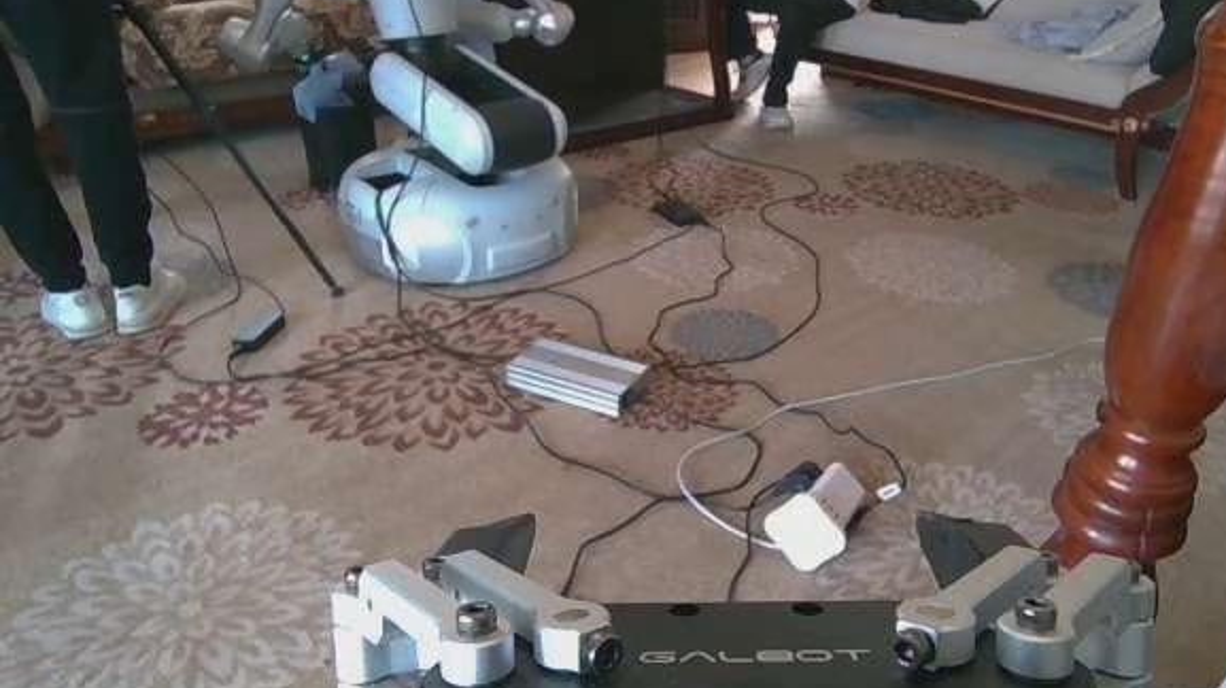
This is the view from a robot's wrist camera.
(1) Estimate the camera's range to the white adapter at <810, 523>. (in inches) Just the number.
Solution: 47.7
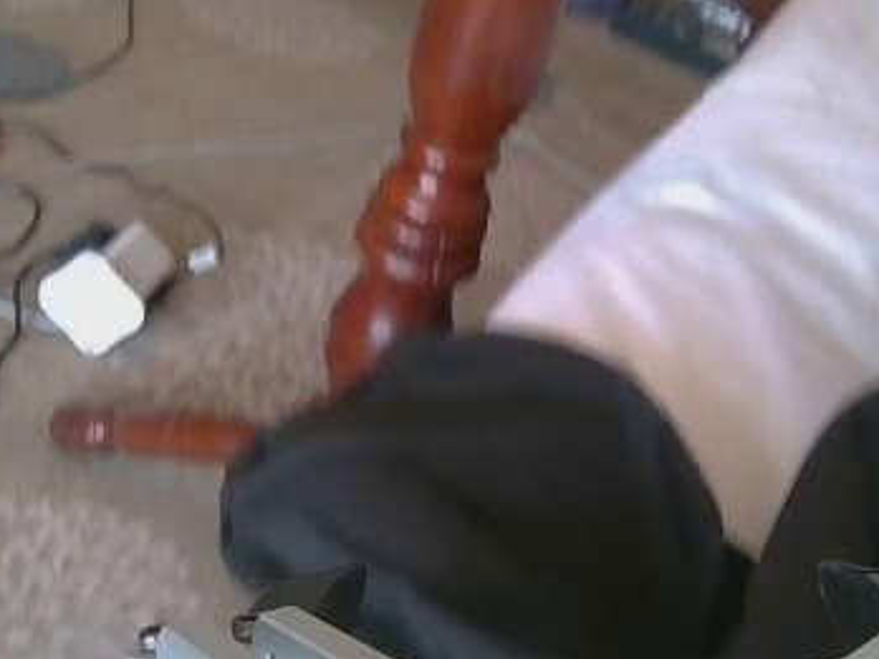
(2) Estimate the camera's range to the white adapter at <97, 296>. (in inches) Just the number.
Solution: 46.0
